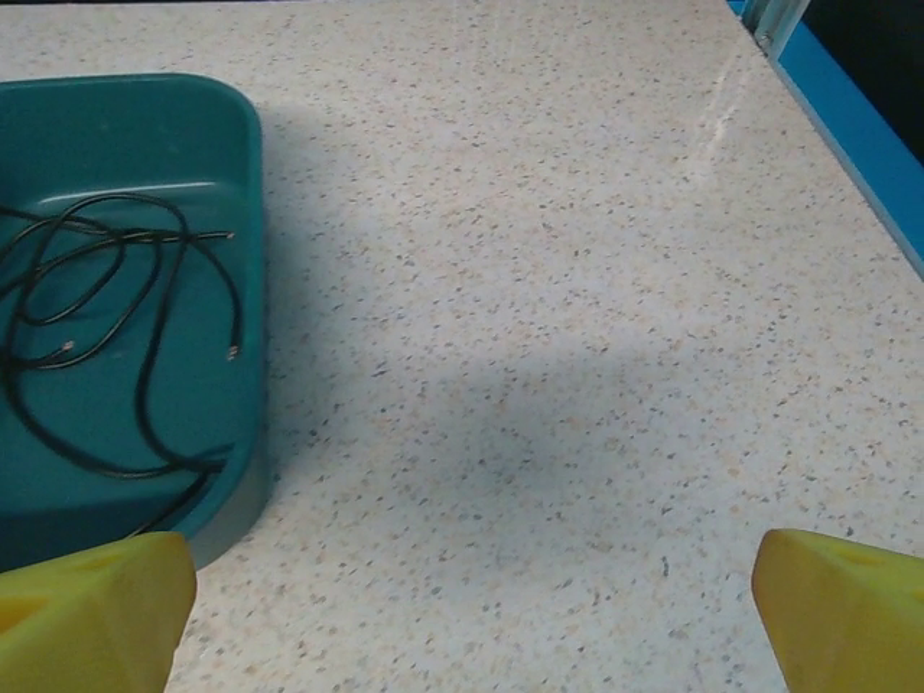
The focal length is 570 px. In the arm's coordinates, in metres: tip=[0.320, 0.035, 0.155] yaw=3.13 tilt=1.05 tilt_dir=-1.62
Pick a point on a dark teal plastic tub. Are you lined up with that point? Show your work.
Dark teal plastic tub: pixel (175, 137)
Where the gripper would land if lowered vertically: (450, 654)
Gap right in the image ≈ -0.152 m
Gap up in the image ≈ 0.240 m
Image right, in the arm's axes = (cos(yaw), sin(yaw)) = (cos(3.13), sin(3.13)) = (-1.000, 0.012)
Image up, in the arm's axes = (-sin(yaw), cos(yaw)) = (-0.012, -1.000)
Move = gap right × image right + gap up × image up = -0.152 × (-1.000, 0.012) + 0.240 × (-0.012, -1.000) = (0.149, -0.242) m
Target = tip + move = (0.320, 0.035) + (0.149, -0.242) = (0.469, -0.207) m
Distance to move = √(0.149² + (-0.242)²) = 0.284 m
Lined up (within 0.02 m)? 0.284 ≥ 0.02, so no
